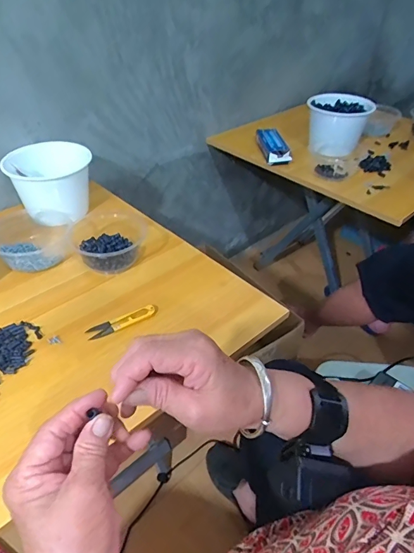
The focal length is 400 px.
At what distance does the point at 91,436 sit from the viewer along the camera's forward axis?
0.25 meters

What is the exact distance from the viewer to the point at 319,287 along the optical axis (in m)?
1.22

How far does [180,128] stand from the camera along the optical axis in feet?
3.19

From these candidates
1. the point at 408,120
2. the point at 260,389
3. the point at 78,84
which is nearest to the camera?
the point at 260,389

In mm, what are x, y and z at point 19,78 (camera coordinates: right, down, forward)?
(-332, -349, 702)

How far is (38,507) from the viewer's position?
0.728 feet

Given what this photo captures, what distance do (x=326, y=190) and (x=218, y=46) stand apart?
0.41 meters

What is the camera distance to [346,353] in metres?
1.06

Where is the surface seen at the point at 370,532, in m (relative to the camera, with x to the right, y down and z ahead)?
(0.096, 0.151, 0.233)

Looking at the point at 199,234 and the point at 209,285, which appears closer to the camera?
the point at 209,285

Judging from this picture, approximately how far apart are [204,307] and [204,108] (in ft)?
1.96

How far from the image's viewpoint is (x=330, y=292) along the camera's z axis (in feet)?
3.59

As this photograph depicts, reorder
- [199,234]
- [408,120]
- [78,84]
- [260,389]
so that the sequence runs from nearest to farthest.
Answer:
[260,389] < [78,84] < [408,120] < [199,234]

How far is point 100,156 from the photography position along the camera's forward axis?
34.70 inches

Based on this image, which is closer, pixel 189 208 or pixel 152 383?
pixel 152 383

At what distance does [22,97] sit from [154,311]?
1.561 feet

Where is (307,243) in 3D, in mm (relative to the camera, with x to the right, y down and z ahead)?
(331, -107, 1329)

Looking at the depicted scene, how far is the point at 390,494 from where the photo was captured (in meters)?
0.27

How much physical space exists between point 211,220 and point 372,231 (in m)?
0.45

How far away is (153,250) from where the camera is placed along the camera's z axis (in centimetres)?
69.7

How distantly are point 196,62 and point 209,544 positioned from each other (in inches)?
40.05

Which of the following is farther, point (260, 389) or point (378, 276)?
point (378, 276)

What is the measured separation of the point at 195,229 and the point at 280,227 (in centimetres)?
35.0
